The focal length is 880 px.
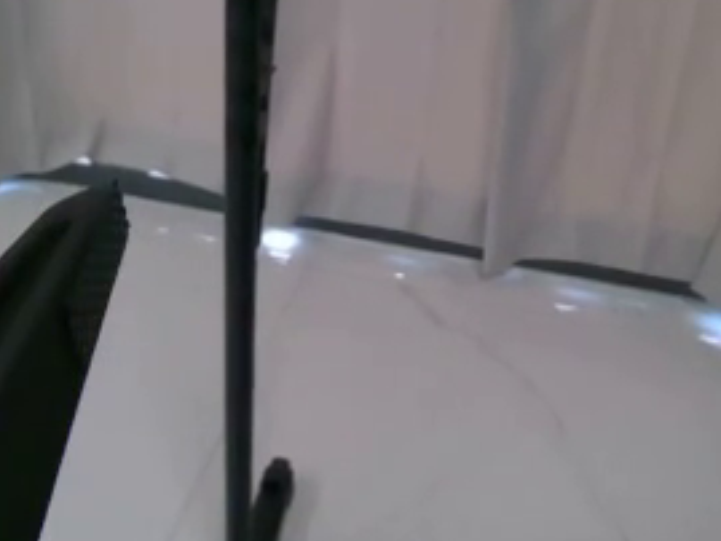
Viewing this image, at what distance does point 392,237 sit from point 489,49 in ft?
1.238

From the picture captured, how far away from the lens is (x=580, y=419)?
48.14 inches

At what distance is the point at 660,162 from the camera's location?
56.05 inches

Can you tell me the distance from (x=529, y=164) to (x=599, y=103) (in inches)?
5.91

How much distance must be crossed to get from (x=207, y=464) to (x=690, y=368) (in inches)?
29.51

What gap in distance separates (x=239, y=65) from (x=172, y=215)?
1.094m

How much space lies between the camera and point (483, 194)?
148.7cm

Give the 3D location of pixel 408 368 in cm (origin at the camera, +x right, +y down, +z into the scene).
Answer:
(7.4, 14.2, 128.1)

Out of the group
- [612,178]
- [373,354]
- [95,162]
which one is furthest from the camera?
[95,162]

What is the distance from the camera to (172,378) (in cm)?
122.0

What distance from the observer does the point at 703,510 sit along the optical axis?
1.095 m

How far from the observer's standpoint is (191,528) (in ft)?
3.296

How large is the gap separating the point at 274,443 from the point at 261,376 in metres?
0.133

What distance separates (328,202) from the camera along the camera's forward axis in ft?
5.131

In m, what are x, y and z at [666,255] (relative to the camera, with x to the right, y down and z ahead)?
(0.532, -0.026, 1.489)

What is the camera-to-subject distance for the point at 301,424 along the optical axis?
116.4 cm

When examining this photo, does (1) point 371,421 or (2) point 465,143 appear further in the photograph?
(2) point 465,143

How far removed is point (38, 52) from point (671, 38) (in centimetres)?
106.2

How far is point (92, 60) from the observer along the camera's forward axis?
152.6 centimetres

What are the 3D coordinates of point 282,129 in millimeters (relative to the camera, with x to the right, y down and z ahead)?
(-129, -240, 1478)

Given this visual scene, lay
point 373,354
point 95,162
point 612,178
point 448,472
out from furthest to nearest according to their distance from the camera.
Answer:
1. point 95,162
2. point 612,178
3. point 373,354
4. point 448,472

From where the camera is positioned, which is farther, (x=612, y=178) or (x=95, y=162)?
(x=95, y=162)

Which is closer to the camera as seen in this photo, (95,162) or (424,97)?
(424,97)
